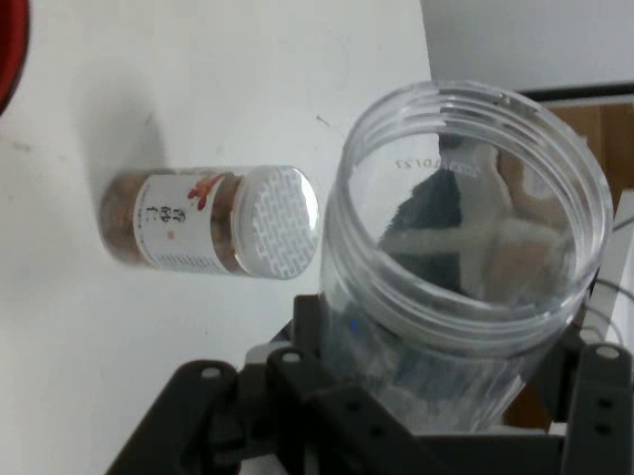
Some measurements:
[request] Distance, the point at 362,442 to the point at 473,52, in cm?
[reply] Somewhere around 102.8 centimetres.
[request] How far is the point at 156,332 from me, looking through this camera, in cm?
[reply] Around 45.3 centimetres.
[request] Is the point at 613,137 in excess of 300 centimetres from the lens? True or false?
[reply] False.
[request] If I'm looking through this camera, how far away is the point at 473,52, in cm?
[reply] Roughly 105.3 centimetres.
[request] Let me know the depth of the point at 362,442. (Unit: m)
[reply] Estimated at 0.105 metres.
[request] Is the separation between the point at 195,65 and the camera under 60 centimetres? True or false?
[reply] True.
